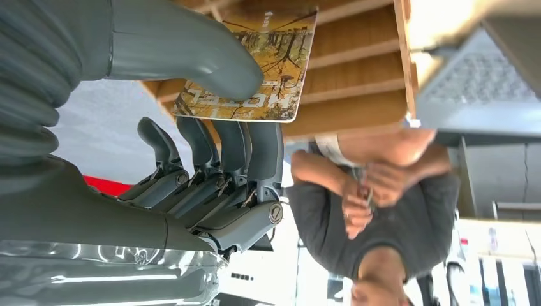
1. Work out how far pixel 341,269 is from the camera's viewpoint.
0.738 metres
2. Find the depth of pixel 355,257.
0.724 metres
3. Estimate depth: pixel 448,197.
0.691 metres
